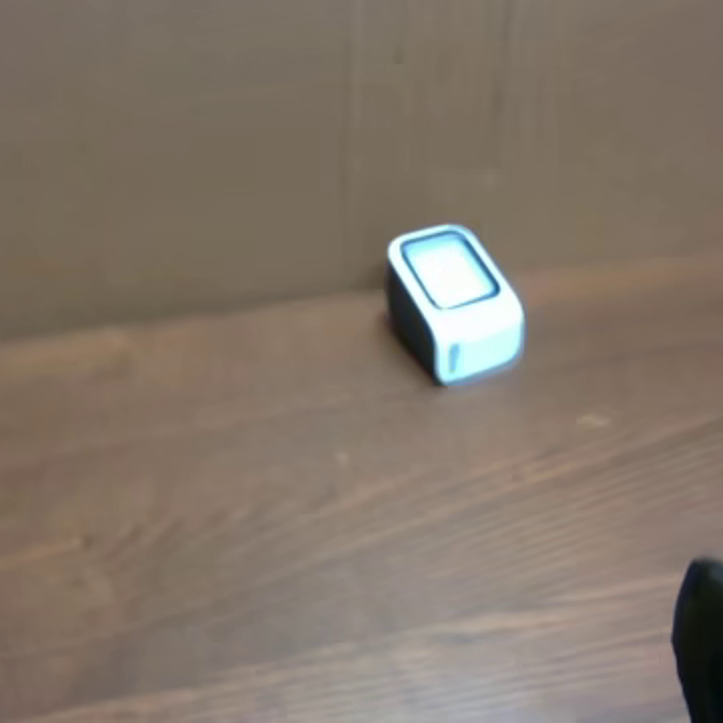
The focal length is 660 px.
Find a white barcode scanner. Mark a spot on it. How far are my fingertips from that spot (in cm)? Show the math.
Where the fingertips would meet: pixel (315, 594), depth ≈ 9.5 cm
White barcode scanner: pixel (450, 298), depth ≈ 56.0 cm
Ahead = object depth - fingertip depth = 56.0 - 9.5 = 46.5 cm
Right of the fingertips ≈ 11.1 cm
Down from the fingertips ≈ -9.0 cm
Distance = sqrt(ahead^2 + right^2 + down^2) = sqrt(46.5^2 + 11.1^2 + (-9.0)^2) = 48.6 cm
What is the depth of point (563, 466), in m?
0.50
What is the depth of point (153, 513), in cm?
47.5
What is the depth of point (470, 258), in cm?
58.7
